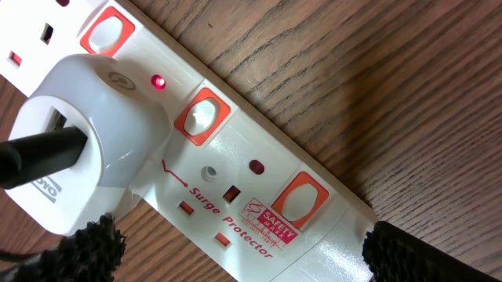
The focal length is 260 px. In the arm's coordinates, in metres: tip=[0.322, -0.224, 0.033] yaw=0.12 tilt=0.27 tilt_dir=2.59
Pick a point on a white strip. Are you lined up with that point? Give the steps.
White strip: at (234, 184)
Where the gripper would land: (256, 212)
Gap right in the picture ≈ -0.010 m
Gap up in the picture ≈ 0.012 m
Picture right, in the arm's axes = (cos(yaw), sin(yaw)) = (cos(0.12), sin(0.12)) = (0.993, 0.120)
Picture up, in the arm's axes = (-sin(yaw), cos(yaw)) = (-0.120, 0.993)
Move = gap right × picture right + gap up × picture up = -0.010 × (0.993, 0.120) + 0.012 × (-0.120, 0.993) = (-0.011, 0.011) m
Target = tip + move = (0.322, -0.224) + (-0.011, 0.011) = (0.311, -0.213) m
Distance to move = √((-0.011)² + 0.011²) = 0.016 m
Lined up (within 0.02 m)? 0.016 < 0.02, so yes
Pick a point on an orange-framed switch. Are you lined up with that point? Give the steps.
Orange-framed switch: at (202, 116)
Where the gripper would land: (256, 212)
Gap right in the picture ≈ -0.024 m
Gap up in the picture ≈ 0.040 m
Picture right, in the arm's axes = (cos(yaw), sin(yaw)) = (cos(0.12), sin(0.12)) = (0.993, 0.120)
Picture up, in the arm's axes = (-sin(yaw), cos(yaw)) = (-0.120, 0.993)
Move = gap right × picture right + gap up × picture up = -0.024 × (0.993, 0.120) + 0.040 × (-0.120, 0.993) = (-0.029, 0.037) m
Target = tip + move = (0.322, -0.224) + (-0.029, 0.037) = (0.293, -0.187) m
Distance to move = √((-0.029)² + 0.037²) = 0.047 m
Lined up (within 0.02 m)? 0.047 ≥ 0.02, so no
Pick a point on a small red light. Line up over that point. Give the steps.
Small red light: at (159, 82)
Where the gripper would land: (256, 212)
Gap right in the picture ≈ -0.043 m
Gap up in the picture ≈ 0.054 m
Picture right, in the arm's axes = (cos(yaw), sin(yaw)) = (cos(0.12), sin(0.12)) = (0.993, 0.120)
Picture up, in the arm's axes = (-sin(yaw), cos(yaw)) = (-0.120, 0.993)
Move = gap right × picture right + gap up × picture up = -0.043 × (0.993, 0.120) + 0.054 × (-0.120, 0.993) = (-0.049, 0.048) m
Target = tip + move = (0.322, -0.224) + (-0.049, 0.048) = (0.273, -0.176) m
Distance to move = √((-0.049)² + 0.048²) = 0.069 m
Lined up to begin with (within 0.02 m)? 0.069 ≥ 0.02, so no
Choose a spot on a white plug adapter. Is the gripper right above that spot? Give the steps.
White plug adapter: at (86, 157)
Where the gripper would land: (256, 212)
Gap right in the picture ≈ -0.049 m
Gap up in the picture ≈ 0.032 m
Picture right, in the arm's axes = (cos(yaw), sin(yaw)) = (cos(0.12), sin(0.12)) = (0.993, 0.120)
Picture up, in the arm's axes = (-sin(yaw), cos(yaw)) = (-0.120, 0.993)
Move = gap right × picture right + gap up × picture up = -0.049 × (0.993, 0.120) + 0.032 × (-0.120, 0.993) = (-0.052, 0.026) m
Target = tip + move = (0.322, -0.224) + (-0.052, 0.026) = (0.270, -0.198) m
Distance to move = √((-0.052)² + 0.026²) = 0.058 m
Lined up (within 0.02 m)? 0.058 ≥ 0.02, so no
